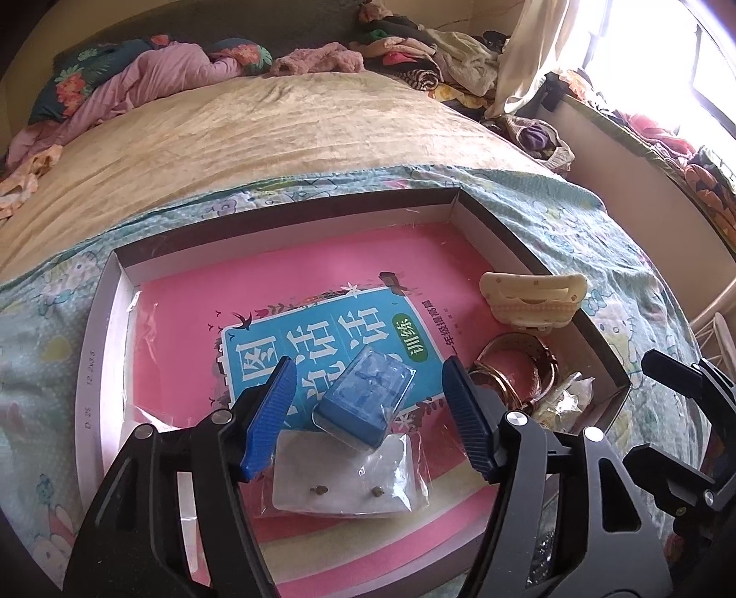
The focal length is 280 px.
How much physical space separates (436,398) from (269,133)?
434mm

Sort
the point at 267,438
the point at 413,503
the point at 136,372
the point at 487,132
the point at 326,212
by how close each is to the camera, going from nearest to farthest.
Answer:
the point at 267,438
the point at 413,503
the point at 136,372
the point at 326,212
the point at 487,132

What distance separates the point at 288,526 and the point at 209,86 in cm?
130.5

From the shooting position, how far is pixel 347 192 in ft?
0.885

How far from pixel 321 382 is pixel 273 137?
1.257 feet

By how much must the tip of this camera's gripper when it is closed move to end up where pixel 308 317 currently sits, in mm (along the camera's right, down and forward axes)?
(-35, -20, 39)

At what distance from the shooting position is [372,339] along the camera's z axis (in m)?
0.163

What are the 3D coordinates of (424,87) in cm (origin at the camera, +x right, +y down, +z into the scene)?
(29.2, -104.3, 114.0)

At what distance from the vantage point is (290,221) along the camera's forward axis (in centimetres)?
19.9

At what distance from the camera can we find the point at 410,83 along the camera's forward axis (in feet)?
3.698

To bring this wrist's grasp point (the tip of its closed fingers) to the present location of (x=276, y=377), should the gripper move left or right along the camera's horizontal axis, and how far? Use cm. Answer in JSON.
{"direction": "left", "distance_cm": 3.3}

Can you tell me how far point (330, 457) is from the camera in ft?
0.358

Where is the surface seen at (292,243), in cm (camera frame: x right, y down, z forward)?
(-5.6, -3.8, 20.8)

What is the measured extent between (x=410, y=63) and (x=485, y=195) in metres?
1.311

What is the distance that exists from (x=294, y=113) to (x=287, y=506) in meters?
0.591

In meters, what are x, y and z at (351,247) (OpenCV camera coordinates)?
(-0.012, -0.035, 0.217)

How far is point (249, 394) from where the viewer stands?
0.282 feet

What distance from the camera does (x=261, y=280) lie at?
18.5 centimetres

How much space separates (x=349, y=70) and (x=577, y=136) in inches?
52.18

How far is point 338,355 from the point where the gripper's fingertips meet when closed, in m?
0.028

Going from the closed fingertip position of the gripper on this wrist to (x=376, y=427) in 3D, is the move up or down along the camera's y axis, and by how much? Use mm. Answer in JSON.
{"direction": "down", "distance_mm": 18}

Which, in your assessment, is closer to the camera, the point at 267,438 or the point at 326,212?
the point at 267,438

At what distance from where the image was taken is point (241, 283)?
18.1 cm

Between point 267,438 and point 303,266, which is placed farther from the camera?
point 303,266

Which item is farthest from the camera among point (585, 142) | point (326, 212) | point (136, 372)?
point (585, 142)

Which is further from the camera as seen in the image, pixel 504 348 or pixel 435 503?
pixel 504 348

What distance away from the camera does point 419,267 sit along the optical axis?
0.213 meters
